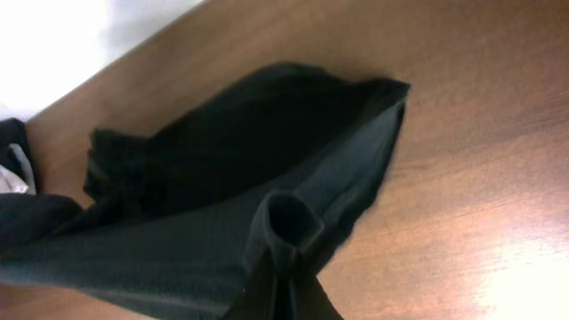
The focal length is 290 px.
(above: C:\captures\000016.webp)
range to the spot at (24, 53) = 52.5 cm
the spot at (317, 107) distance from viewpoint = 44.3 cm
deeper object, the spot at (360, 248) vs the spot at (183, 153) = The spot at (183, 153)
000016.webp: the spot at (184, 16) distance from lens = 56.1 cm
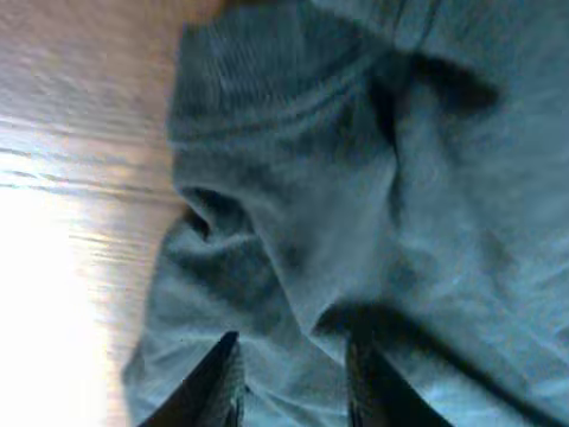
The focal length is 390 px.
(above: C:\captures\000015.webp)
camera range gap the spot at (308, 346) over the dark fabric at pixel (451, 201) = 3.0 cm
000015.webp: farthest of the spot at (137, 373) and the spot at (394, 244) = The spot at (137, 373)
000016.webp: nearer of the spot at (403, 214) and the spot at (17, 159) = The spot at (403, 214)
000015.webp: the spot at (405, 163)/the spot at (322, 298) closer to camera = The spot at (405, 163)
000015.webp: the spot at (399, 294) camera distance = 15.0 cm
